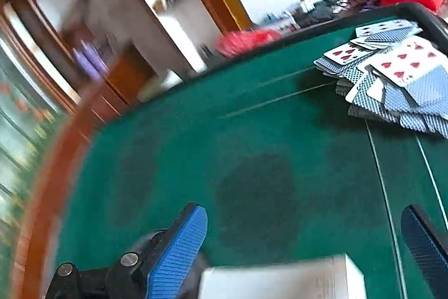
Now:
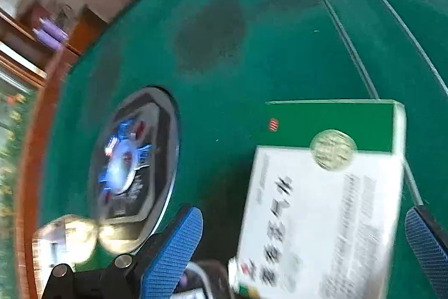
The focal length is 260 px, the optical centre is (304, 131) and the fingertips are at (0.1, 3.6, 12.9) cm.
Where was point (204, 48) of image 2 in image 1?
[249, 225]
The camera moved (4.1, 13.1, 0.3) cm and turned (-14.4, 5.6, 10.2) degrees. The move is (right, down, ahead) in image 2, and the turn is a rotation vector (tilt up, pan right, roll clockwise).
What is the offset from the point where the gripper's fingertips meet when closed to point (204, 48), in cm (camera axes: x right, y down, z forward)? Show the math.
Same point in image 1: (249, 225)
Lens distortion: too large to triangulate
Estimated depth ≈ 25.8 cm
Right of the camera ≈ -10.9 cm
Down from the camera ≈ -9.1 cm
From the fingertips = (right, down, depth) - fingertips = (-10.9, -9.1, 25.8) - (0.1, 3.6, 12.9) = (-11.0, -12.7, 12.9) cm
If I closed now, would that point be between the fingertips? no
